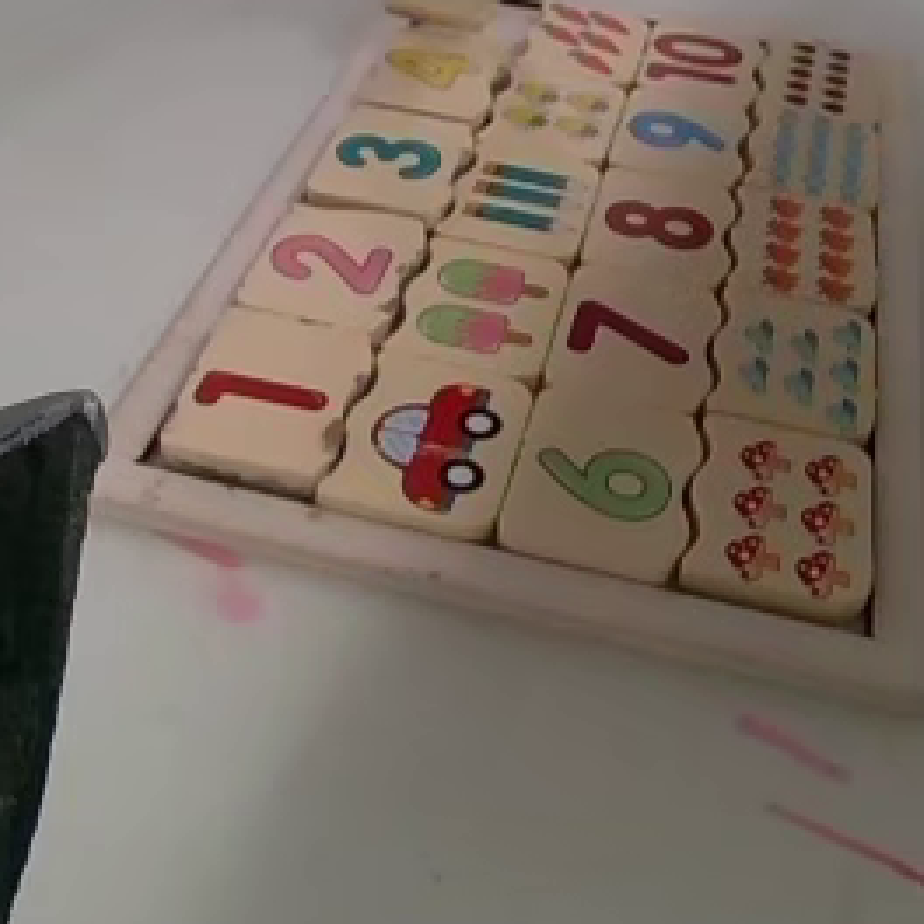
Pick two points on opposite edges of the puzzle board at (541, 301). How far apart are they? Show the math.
Real size ≈ 12.9 cm
Opposite edges: (235, 230), (920, 390)
Size in pixels = √((920 − 235)² + (390 − 230)²) = 703 px
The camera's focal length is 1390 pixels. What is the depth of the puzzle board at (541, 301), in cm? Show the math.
Depth = focal length × real size / size in pixels = 1390 × 12.9 / 703 = 25.5 cm
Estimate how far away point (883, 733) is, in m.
0.191
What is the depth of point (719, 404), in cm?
23.4
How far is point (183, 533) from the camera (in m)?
0.207
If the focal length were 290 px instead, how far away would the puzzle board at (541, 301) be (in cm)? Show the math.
Depth = focal length × real size / size in pixels = 290 × 12.9 / 703 = 5.3 cm
